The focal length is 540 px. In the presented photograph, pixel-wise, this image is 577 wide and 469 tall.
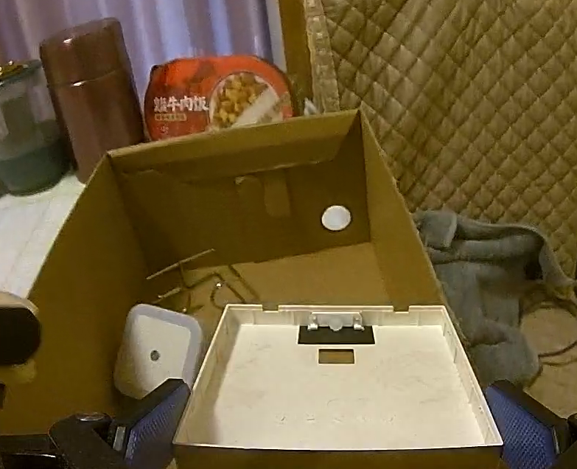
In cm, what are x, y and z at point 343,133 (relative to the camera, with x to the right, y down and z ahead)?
(4.2, -7.9, 42.6)

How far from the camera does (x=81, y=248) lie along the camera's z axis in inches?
14.13

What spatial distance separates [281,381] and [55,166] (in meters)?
0.639

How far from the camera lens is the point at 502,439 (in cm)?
10.9

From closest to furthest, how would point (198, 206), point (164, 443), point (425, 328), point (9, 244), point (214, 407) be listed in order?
point (164, 443)
point (214, 407)
point (425, 328)
point (198, 206)
point (9, 244)

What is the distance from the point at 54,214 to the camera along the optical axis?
2.073 feet

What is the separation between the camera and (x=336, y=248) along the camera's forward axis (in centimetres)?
48.8

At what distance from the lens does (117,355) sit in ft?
1.211

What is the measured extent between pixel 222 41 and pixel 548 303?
116.7 cm

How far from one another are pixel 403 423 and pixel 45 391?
0.221 m

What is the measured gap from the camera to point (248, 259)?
487 millimetres

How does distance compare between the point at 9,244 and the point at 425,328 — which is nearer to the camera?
the point at 425,328

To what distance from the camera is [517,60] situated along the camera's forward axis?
26.36 inches

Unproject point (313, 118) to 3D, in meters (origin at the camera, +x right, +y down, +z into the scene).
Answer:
(0.019, -0.089, 0.419)

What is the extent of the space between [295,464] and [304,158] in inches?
13.31

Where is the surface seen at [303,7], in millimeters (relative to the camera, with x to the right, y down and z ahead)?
(15, -299, 687)

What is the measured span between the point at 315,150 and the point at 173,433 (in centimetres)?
33.9

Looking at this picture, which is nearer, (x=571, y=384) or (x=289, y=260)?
(x=289, y=260)

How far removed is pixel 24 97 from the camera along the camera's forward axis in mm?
637

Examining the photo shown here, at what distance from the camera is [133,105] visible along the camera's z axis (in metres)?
0.668

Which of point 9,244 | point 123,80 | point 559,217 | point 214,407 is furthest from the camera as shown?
point 559,217

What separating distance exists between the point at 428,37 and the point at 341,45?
0.113 metres

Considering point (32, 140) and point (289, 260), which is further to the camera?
point (32, 140)
